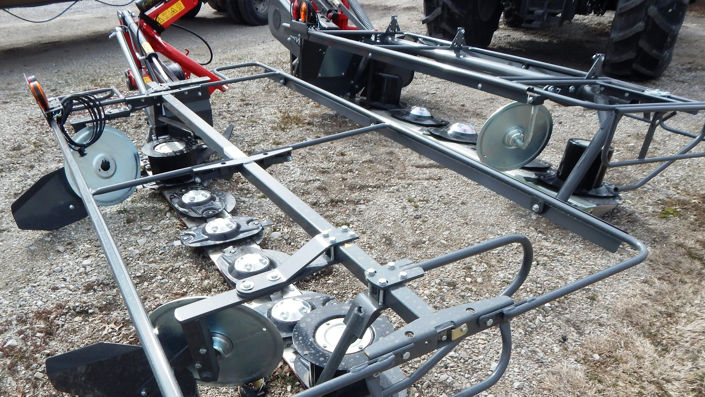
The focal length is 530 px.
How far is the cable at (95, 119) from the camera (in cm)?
258.0
